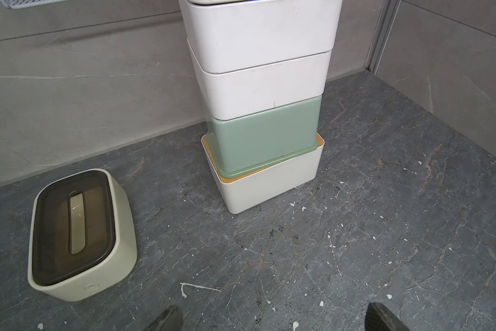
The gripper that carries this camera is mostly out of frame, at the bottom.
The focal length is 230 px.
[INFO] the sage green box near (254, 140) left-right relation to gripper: left
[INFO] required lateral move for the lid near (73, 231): left
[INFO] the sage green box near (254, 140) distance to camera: 0.351 metres
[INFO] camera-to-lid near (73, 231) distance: 0.352 metres
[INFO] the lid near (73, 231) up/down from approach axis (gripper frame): down: 0.122 metres
